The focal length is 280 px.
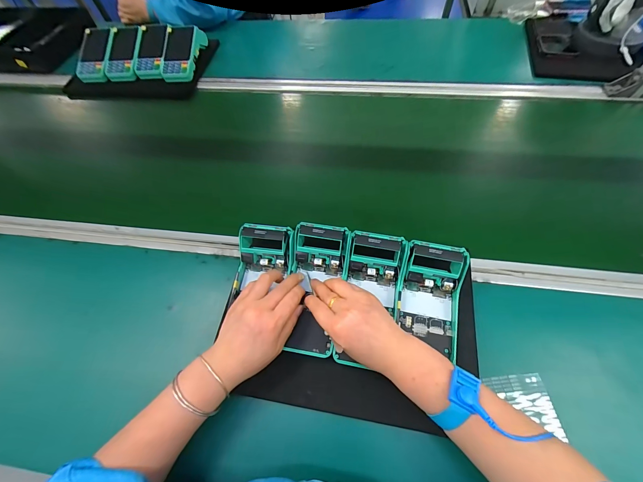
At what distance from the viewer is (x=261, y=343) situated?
316 mm

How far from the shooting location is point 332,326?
30.4 cm

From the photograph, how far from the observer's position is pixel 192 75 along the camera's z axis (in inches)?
27.04

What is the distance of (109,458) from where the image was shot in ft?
0.876

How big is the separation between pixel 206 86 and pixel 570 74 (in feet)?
2.736

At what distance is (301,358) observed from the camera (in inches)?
13.62

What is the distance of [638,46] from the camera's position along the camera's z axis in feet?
1.922

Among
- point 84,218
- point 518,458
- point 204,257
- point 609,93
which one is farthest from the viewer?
point 84,218

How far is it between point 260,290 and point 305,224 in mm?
108

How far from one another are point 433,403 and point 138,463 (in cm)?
30.2

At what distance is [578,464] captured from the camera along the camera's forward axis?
0.239 metres

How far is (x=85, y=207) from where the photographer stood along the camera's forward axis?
4.268 ft

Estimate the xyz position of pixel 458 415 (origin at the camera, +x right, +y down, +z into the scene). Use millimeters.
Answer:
(133, 169, 266)

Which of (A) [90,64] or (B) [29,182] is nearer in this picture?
(A) [90,64]

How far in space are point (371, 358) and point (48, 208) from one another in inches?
60.15

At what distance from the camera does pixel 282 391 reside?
13.19 inches

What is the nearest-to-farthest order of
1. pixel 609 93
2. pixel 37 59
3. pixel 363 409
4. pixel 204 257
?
pixel 363 409
pixel 204 257
pixel 609 93
pixel 37 59

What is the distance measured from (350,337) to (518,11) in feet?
3.164

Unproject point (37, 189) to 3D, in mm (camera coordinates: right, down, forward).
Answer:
(-1169, -212, 1137)

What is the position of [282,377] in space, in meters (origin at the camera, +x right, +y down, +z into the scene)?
(-0.047, 0.168, 0.338)

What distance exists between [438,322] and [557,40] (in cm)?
78.3

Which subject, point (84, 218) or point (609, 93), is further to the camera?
point (84, 218)

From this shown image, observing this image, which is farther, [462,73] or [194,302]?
[462,73]
